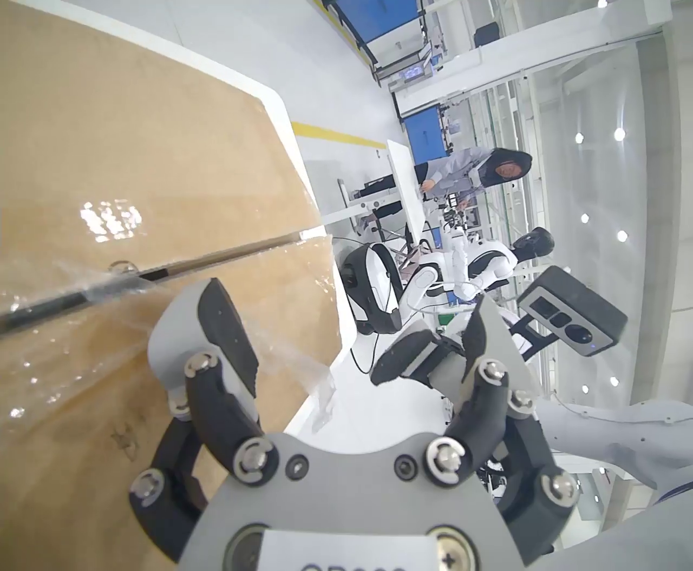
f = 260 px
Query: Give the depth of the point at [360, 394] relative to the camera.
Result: About 2.03 m.
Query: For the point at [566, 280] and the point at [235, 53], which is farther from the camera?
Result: The point at [235, 53].
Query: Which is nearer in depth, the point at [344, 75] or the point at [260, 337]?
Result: The point at [260, 337].
